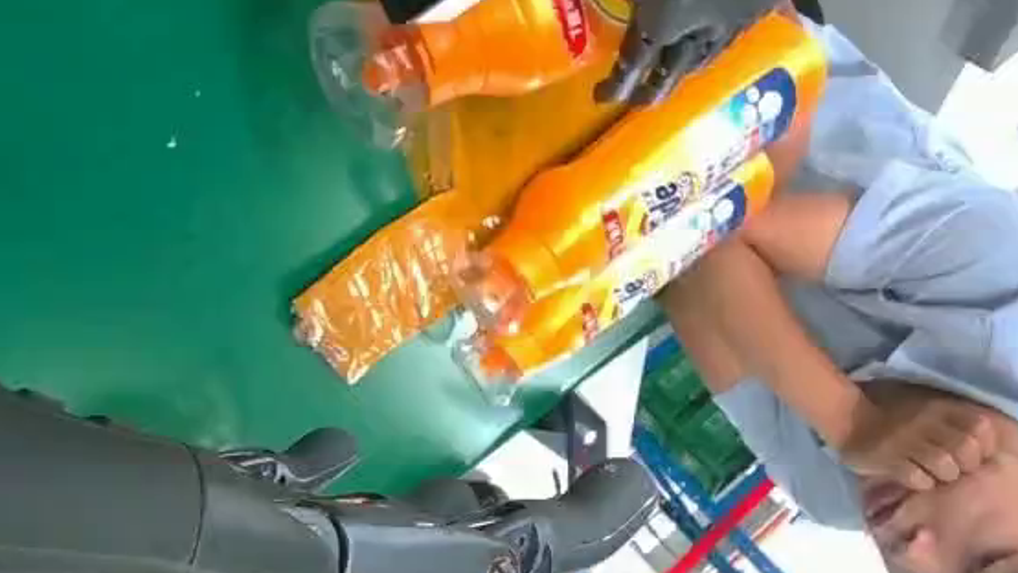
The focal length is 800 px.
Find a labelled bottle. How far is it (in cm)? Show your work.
Pixel: (561, 324)
Edges: (477, 377), (774, 182)
Size in pixels = √((774 − 477)² + (377 − 182)²) = 355 px
True size ≈ 27.3 cm
Distance = focal length × true size ÷ size in pixels = 800 × 27.3 ÷ 355 = 61.5 cm
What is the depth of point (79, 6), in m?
0.281
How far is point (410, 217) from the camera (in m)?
0.472
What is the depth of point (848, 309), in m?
0.681
